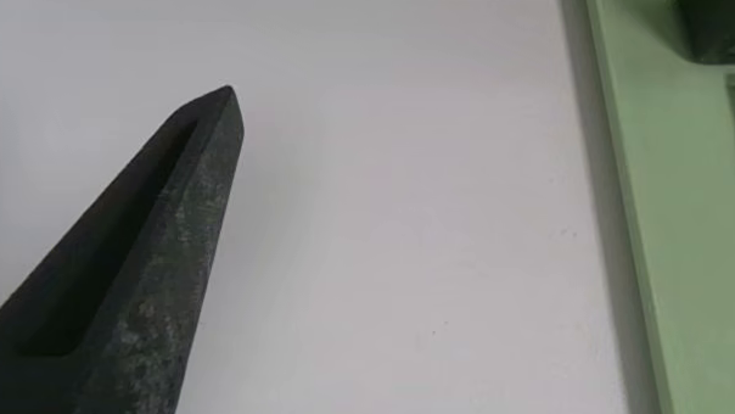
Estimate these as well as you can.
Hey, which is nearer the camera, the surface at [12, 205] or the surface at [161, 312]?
surface at [161, 312]

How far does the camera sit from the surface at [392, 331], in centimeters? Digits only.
25.5

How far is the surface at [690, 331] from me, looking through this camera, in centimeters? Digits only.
26.8

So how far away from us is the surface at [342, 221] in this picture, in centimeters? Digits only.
26.3

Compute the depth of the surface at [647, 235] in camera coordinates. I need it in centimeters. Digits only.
27.5

